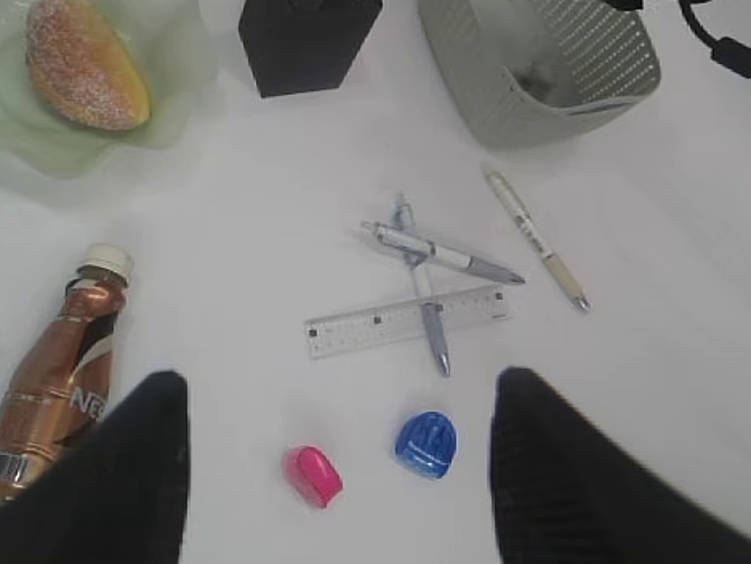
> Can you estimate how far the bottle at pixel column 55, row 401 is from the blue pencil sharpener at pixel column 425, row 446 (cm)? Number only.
24.6
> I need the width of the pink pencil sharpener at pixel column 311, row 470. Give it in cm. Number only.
3.9
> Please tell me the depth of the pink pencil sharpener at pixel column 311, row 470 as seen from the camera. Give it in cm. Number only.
49.6
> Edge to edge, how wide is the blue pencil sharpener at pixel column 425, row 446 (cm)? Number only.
3.9
